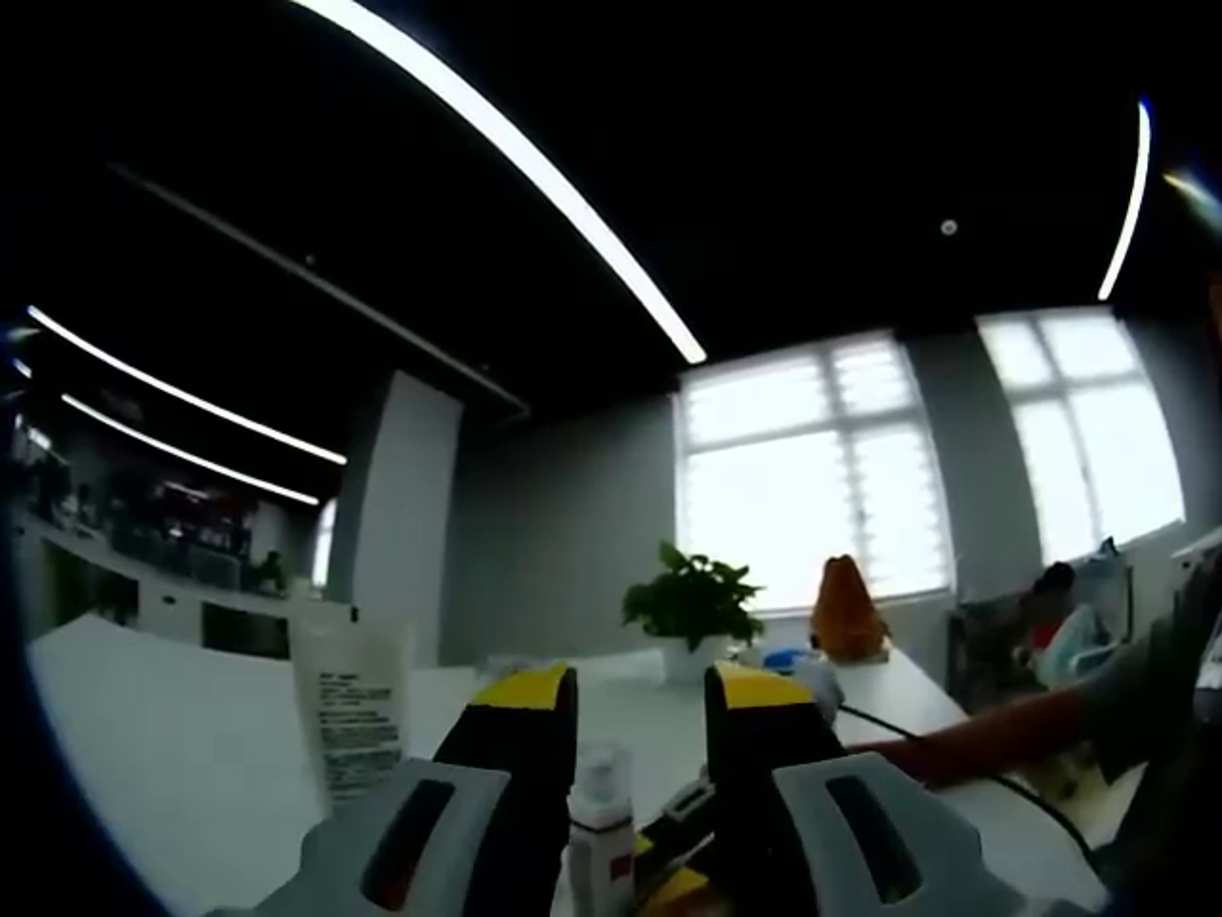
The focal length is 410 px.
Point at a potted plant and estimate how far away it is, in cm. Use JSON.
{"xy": [690, 606], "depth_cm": 94.3}
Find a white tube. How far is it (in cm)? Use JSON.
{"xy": [350, 667], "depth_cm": 11.9}
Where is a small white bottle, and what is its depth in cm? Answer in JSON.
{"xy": [600, 830], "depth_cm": 14.1}
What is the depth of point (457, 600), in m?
3.33
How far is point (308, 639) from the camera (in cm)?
10.8
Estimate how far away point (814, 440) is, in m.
2.42
